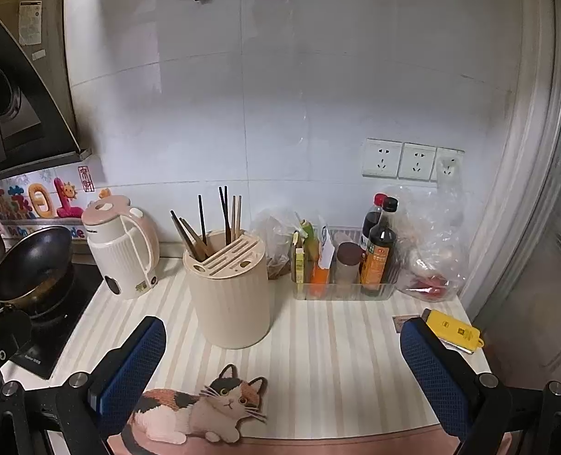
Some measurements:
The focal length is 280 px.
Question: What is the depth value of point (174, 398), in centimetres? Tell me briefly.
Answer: Roughly 43.5 centimetres.

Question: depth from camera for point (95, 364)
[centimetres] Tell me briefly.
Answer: Close to 47.3 centimetres.

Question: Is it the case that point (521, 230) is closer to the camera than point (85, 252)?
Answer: Yes

